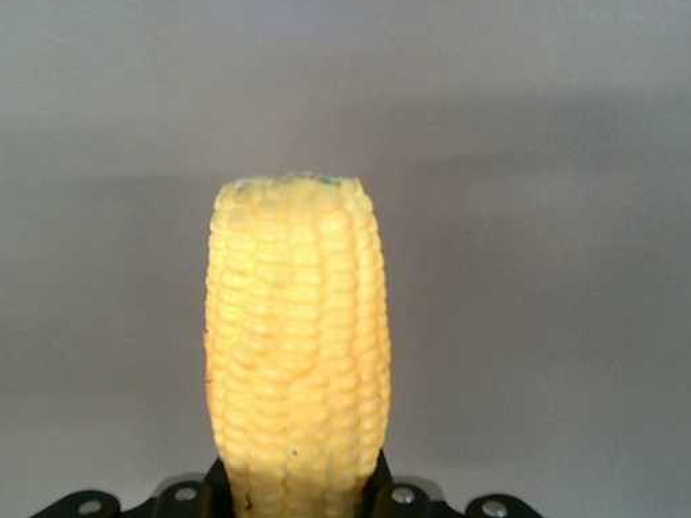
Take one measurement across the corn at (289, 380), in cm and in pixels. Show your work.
Real span ≈ 4.2 cm
Edge pixels: (207, 380), (388, 380)
Apparent span = 388 − 207 = 181 px
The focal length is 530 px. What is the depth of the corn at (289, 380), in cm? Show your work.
Depth = focal length × real span ÷ apparent span = 530 × 4.2 ÷ 181 = 12.3 cm
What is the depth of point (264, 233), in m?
0.110
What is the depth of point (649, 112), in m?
0.215
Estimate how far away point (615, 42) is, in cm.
20.5
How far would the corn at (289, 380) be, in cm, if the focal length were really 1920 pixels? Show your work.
Depth = focal length × real span ÷ apparent span = 1920 × 4.2 ÷ 181 = 44.6 cm
